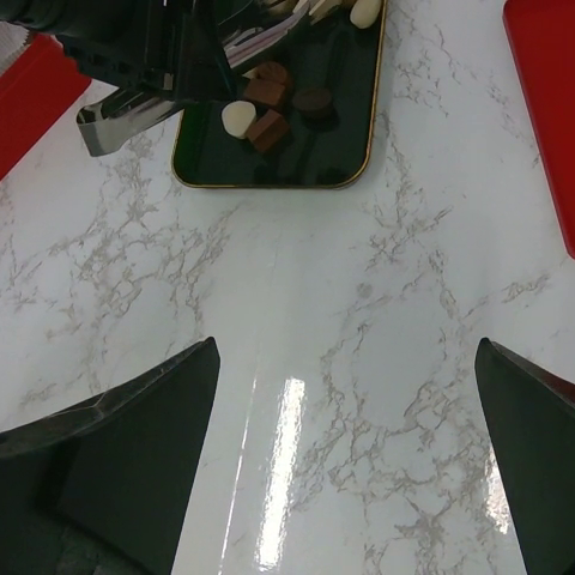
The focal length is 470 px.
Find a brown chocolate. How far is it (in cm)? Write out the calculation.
Position in the image: (271, 128)
Edge pixels: (253, 144), (283, 117)
Size in the image = √((283 − 253)² + (144 − 117)²) = 40 px
Real size ≈ 3.5 cm
Distance from the camera = focal length × real size ÷ size in the image = 470 × 3.5 ÷ 40 = 41.1 cm
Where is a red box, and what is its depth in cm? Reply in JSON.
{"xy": [29, 98], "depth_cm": 45.9}
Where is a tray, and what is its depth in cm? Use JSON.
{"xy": [337, 56], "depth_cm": 43.6}
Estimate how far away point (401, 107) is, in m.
0.412
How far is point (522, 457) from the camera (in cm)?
11.1
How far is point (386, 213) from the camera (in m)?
0.390
